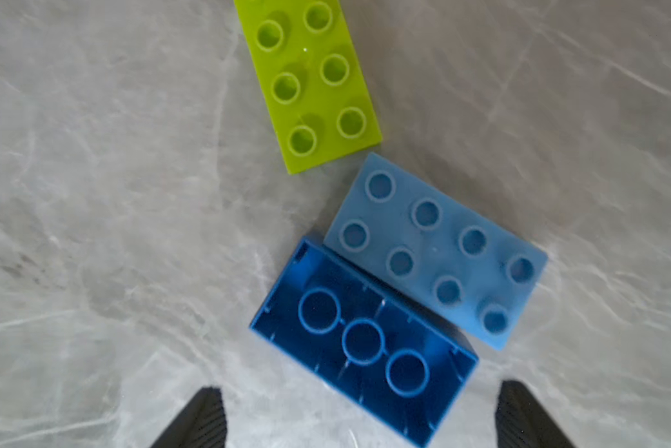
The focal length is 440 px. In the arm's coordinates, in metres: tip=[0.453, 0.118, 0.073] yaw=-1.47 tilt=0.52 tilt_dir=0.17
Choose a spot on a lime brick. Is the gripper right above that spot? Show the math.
Lime brick: at (290, 14)
Spot straight below the gripper: (356, 348)
Offset right in the picture ≈ -0.021 m
Offset up in the picture ≈ 0.097 m
Picture right, in the arm's axes = (cos(yaw), sin(yaw)) = (cos(-1.47), sin(-1.47)) = (0.101, -0.995)
Picture up, in the arm's axes = (-sin(yaw), cos(yaw)) = (0.995, 0.101)
Move = offset right × picture right + offset up × picture up = -0.021 × (0.101, -0.995) + 0.097 × (0.995, 0.101) = (0.094, 0.031) m
New position = tip + move = (0.453, 0.118) + (0.094, 0.031) = (0.547, 0.149) m
Length of the move = √(0.094² + 0.031²) = 0.099 m
Lined up (within 0.02 m)? 0.099 ≥ 0.02, so no
